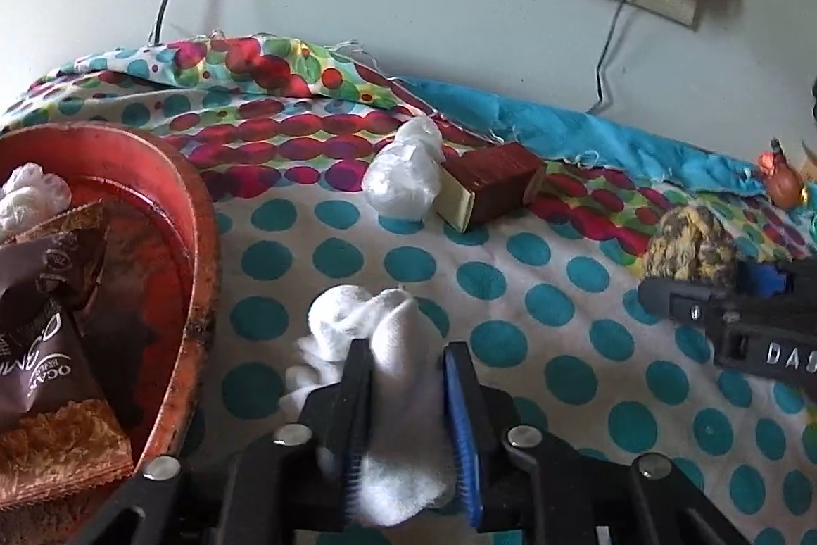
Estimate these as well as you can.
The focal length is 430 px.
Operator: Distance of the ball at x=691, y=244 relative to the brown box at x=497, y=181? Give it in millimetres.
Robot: 102 mm.
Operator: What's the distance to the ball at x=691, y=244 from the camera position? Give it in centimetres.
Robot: 16.6 cm.
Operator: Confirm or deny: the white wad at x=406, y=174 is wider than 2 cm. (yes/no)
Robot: Yes.
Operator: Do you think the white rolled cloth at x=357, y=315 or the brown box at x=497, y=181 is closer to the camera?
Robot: The white rolled cloth.
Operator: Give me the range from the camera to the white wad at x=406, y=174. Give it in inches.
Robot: 7.8 in.
